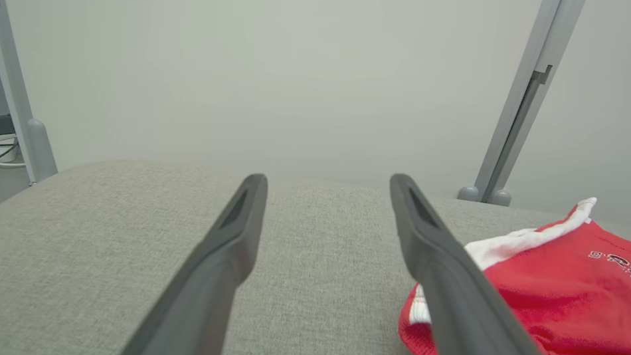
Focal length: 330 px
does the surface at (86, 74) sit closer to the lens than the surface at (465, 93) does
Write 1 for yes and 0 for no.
0

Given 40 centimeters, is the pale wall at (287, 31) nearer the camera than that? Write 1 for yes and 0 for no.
0

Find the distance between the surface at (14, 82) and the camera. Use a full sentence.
The camera is separated from the surface at (14, 82) by 73.7 centimeters.

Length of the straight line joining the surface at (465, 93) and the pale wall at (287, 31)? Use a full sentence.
The pale wall at (287, 31) lies at a distance from the surface at (465, 93) of about 34.8 centimeters.

